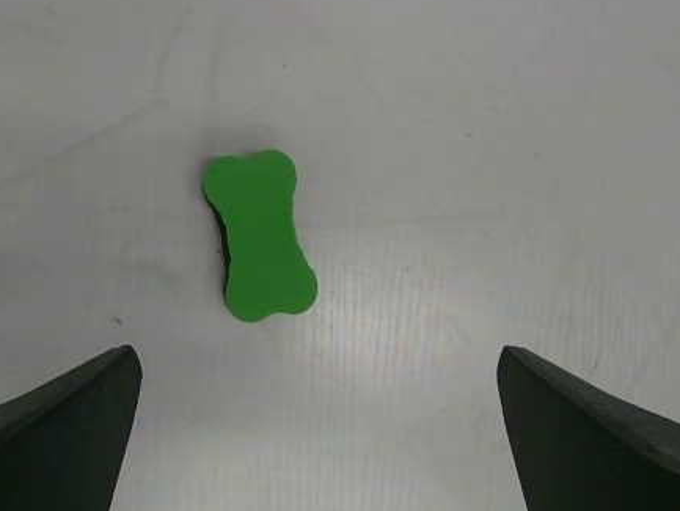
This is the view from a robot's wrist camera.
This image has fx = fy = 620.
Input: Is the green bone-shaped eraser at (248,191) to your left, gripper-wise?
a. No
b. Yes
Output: b.
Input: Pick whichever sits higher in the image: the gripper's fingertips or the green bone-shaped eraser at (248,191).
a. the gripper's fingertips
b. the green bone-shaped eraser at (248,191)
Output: b.
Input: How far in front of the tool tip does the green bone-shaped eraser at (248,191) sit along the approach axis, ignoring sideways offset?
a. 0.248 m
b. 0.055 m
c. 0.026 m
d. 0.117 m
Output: d.
